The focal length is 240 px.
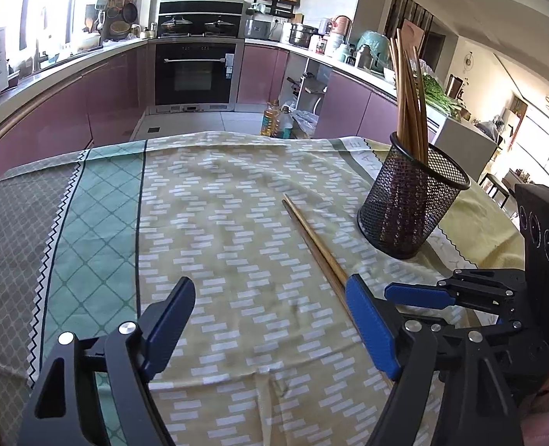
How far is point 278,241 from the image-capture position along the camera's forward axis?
203 mm

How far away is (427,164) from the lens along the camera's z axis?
0.202 meters

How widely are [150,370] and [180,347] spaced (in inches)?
3.05

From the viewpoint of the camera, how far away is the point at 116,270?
0.149 metres

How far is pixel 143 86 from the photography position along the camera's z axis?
168.4 centimetres

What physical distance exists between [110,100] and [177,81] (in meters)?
1.079

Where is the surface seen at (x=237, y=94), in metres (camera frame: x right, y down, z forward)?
(-0.363, -1.281, 2.125)

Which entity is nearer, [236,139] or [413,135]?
[413,135]

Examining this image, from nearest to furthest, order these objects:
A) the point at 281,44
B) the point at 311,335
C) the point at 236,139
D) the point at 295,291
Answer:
the point at 311,335 → the point at 295,291 → the point at 236,139 → the point at 281,44

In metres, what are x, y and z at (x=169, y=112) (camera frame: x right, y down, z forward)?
(-1.040, -1.092, 2.014)

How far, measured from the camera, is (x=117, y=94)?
1.066 meters

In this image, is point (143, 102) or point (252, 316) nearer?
point (252, 316)

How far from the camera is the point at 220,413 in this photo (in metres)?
0.101

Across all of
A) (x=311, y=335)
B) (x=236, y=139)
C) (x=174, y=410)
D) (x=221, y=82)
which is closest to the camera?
(x=174, y=410)

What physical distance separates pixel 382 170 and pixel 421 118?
7.7 cm

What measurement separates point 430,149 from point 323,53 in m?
1.811

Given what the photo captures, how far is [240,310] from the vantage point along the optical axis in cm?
15.3

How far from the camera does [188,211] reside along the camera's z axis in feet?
0.673

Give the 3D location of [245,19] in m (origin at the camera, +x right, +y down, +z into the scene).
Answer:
(-0.297, -2.132, 1.807)

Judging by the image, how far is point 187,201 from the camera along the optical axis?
8.38 inches

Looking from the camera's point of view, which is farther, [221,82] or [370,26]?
[221,82]

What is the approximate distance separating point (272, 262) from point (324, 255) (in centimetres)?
4.5

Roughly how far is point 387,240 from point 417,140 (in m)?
0.103
